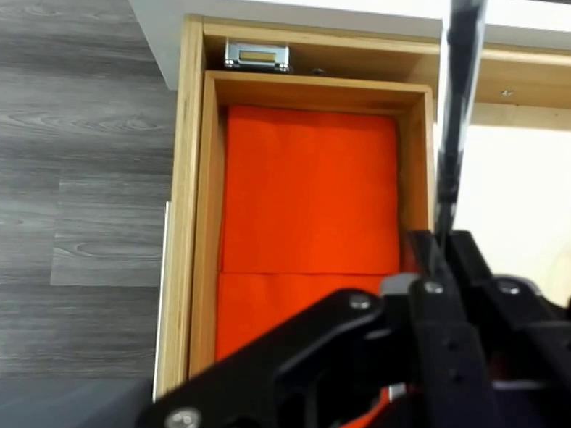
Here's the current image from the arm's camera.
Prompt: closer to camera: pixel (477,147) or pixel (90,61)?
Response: pixel (477,147)

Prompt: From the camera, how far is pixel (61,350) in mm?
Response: 1116

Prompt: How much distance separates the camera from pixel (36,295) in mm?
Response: 1127

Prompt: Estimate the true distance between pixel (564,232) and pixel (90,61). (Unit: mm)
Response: 1084

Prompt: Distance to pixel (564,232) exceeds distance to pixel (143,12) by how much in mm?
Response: 71

